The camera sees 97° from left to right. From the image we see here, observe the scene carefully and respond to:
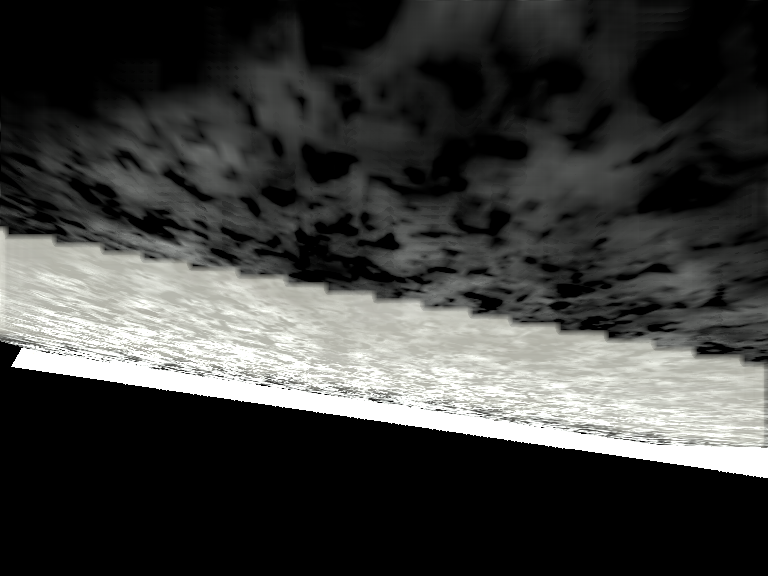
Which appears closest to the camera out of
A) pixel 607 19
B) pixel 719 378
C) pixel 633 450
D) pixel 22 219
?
pixel 607 19

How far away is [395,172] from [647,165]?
147 mm

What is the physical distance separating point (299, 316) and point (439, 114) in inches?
16.42

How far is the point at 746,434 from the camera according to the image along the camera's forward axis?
1.04m

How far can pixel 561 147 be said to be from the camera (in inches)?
7.66

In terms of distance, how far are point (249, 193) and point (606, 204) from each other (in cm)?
25.9

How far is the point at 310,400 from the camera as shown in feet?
5.07

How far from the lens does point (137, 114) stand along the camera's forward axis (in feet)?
0.70

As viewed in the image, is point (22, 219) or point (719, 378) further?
point (719, 378)

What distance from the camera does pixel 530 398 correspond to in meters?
0.95

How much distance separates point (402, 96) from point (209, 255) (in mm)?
295

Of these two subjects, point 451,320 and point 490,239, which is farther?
point 451,320

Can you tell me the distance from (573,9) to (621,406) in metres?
1.01

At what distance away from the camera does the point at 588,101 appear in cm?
16.8

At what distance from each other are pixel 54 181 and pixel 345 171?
0.26 metres

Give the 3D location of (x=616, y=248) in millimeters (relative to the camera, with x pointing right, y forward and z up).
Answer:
(185, 274, 31)

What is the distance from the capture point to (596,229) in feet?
0.84

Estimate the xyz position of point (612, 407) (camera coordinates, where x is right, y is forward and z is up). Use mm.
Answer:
(608, 915, -318)

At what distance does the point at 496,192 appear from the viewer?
0.23m

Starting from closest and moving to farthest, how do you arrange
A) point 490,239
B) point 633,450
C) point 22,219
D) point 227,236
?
point 490,239
point 227,236
point 22,219
point 633,450

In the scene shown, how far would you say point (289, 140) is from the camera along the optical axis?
0.708 feet

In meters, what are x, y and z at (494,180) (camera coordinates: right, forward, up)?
(0.072, 0.224, 0.070)

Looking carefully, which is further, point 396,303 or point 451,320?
point 451,320
